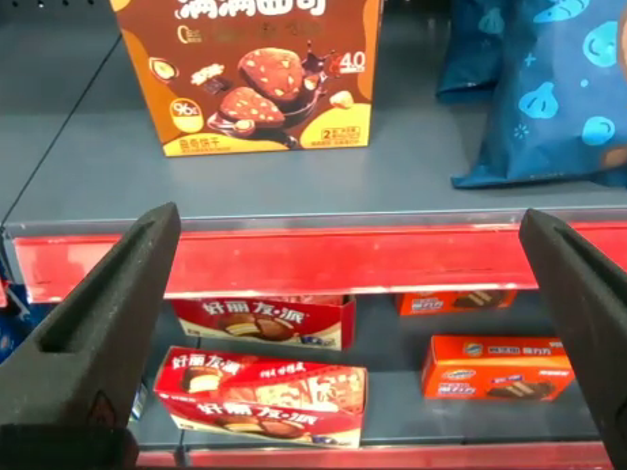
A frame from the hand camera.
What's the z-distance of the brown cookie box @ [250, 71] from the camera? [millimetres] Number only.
251
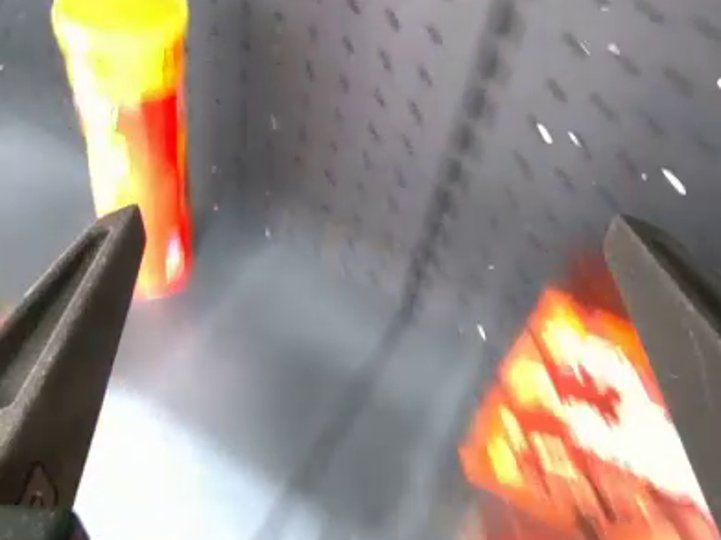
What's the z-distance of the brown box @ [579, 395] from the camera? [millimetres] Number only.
314
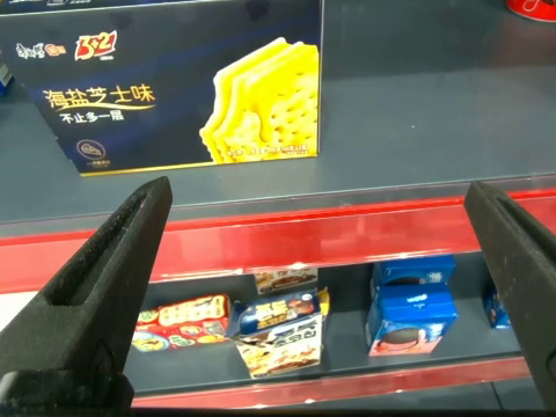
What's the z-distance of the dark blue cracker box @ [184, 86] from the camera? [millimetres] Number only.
206
